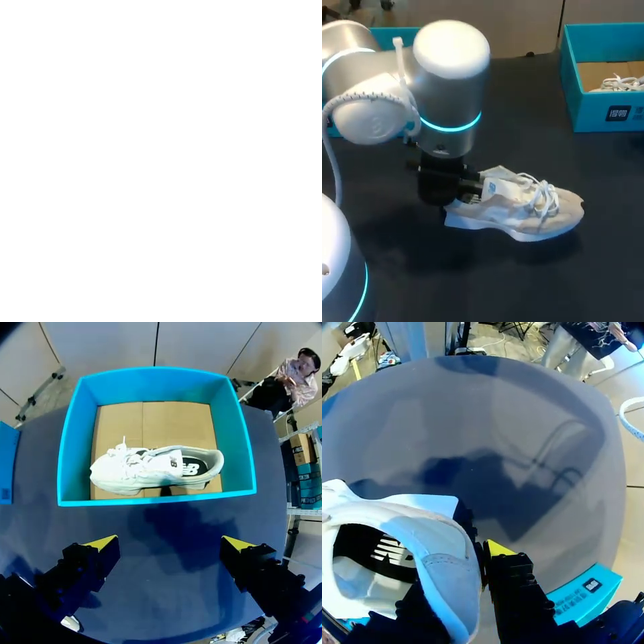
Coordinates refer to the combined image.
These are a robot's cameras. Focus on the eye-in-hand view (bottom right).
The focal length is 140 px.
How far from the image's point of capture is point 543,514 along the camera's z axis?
0.879ft

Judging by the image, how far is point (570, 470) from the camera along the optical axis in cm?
28.2

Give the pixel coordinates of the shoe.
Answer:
(433, 553)

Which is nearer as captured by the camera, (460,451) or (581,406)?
(460,451)

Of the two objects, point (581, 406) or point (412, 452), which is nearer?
point (412, 452)

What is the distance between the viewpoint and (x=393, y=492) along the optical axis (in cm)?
21.0

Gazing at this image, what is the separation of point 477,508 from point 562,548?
244mm

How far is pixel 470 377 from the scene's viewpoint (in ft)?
0.767

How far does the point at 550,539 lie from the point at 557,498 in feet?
0.298

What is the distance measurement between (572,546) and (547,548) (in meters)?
0.093

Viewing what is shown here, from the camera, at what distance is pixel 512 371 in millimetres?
253

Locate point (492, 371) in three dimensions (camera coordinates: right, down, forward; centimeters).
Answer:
(2.5, -24.6, 24.3)

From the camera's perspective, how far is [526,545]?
26.2 centimetres

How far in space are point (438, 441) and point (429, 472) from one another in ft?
0.179

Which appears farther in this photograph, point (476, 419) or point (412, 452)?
point (476, 419)

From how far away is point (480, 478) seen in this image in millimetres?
241

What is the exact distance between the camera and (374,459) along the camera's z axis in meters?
0.201

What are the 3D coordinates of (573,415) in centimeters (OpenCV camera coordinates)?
(23.9, -17.5, 28.8)
